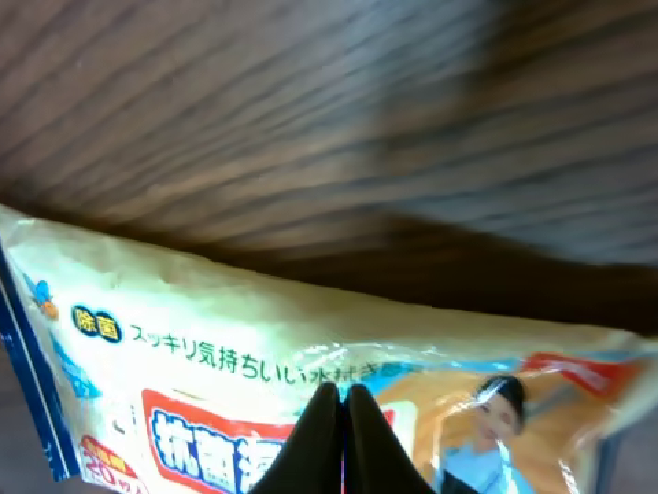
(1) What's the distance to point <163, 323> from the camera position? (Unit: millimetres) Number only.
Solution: 148
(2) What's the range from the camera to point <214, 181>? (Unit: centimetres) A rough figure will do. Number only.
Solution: 14
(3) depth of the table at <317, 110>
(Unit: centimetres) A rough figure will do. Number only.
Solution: 12
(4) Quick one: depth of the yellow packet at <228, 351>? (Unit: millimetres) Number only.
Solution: 144
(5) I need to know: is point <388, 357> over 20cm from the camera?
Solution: no
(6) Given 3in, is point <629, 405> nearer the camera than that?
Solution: no
